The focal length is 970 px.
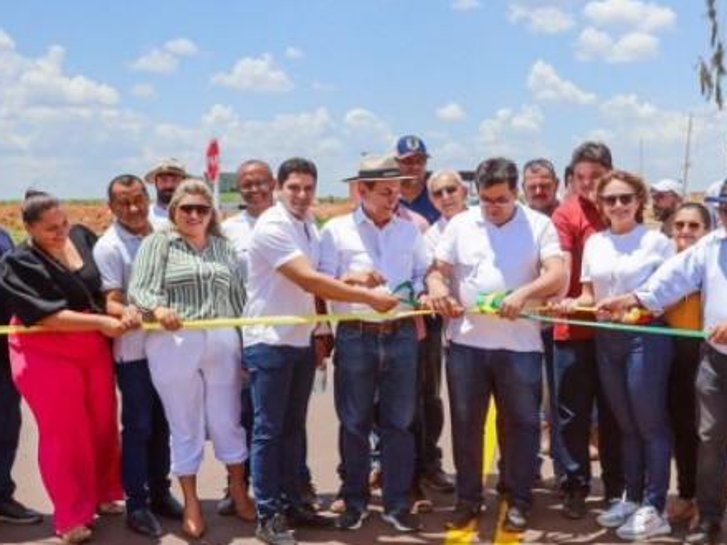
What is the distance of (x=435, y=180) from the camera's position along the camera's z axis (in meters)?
7.70

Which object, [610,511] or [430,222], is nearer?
[610,511]

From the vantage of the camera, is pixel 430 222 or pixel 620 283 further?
pixel 430 222

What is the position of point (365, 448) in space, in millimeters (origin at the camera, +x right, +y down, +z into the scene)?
(20, 1079, 5994)

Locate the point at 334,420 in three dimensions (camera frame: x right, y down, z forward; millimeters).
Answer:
(-268, 1420, 9425)

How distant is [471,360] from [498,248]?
2.29ft

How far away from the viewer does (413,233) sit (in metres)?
6.12

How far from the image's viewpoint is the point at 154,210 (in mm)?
7982

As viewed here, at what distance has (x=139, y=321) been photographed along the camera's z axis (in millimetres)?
5873

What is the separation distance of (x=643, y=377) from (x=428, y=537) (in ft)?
5.22

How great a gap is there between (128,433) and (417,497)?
1890mm

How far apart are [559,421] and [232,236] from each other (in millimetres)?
2870

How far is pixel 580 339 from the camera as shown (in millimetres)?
5988

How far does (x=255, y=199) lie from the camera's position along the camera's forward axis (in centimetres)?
785

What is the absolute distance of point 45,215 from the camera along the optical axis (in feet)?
19.2

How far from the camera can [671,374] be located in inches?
230

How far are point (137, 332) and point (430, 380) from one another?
215 centimetres

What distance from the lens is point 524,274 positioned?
5759 millimetres

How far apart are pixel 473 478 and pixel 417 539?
519mm

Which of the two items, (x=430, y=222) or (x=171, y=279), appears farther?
(x=430, y=222)

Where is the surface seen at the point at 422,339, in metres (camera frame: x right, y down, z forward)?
(0.40, 0.46, 6.65)
